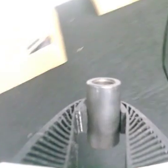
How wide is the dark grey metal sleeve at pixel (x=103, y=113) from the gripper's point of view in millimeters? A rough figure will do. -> 18 mm
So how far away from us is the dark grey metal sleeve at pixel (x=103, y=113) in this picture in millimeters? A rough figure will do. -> 111 mm
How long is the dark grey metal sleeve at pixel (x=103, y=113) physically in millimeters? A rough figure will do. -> 39 mm
